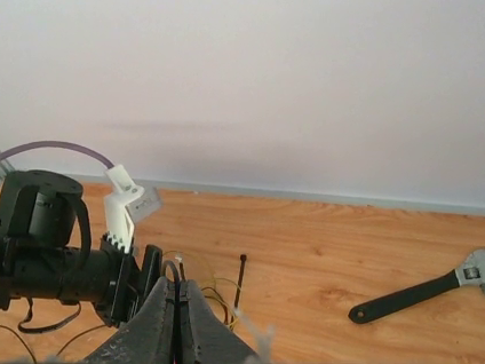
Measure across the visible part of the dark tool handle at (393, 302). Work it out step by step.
True size ≈ 13.0 cm
Opposite edges: (350, 318), (457, 279)
Size in pixels = √((457 − 350)² + (318 − 279)²) = 114 px
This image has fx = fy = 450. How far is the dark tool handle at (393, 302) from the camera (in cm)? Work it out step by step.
Depth = focal length × true size ÷ size in pixels = 450 × 13.0 ÷ 114 = 51.3 cm
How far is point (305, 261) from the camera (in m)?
0.610
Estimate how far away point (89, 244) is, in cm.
43.2
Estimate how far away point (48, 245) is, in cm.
41.3
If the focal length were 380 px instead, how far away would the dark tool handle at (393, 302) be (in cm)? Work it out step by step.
Depth = focal length × true size ÷ size in pixels = 380 × 13.0 ÷ 114 = 43.3 cm
